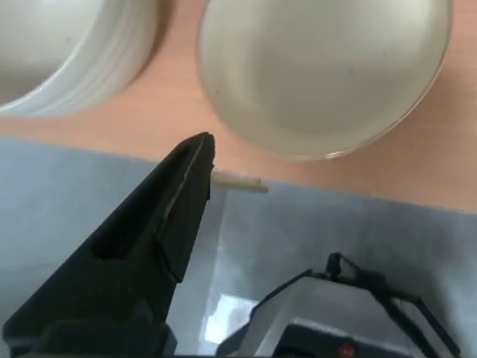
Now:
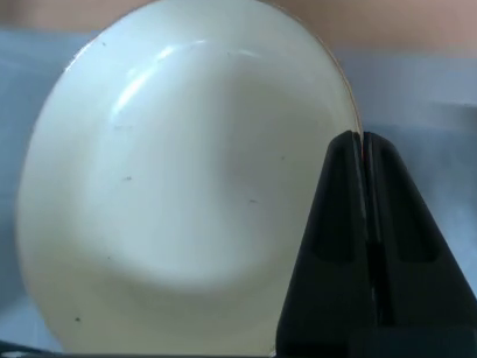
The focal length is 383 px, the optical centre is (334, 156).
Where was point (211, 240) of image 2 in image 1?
out of view
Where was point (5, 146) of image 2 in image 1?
[48, 225]
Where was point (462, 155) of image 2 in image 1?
out of view
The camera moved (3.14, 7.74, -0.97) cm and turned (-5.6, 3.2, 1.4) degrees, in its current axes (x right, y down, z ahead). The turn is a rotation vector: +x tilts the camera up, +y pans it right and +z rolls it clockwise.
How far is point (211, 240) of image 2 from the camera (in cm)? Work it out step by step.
Match in image 1: out of view, so can't triangulate
Estimated depth ≈ 17.3 cm
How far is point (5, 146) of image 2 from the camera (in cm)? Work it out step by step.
Match in image 1: (48, 225)
Lens distortion: too large to triangulate
Estimated depth ≈ 57.3 cm
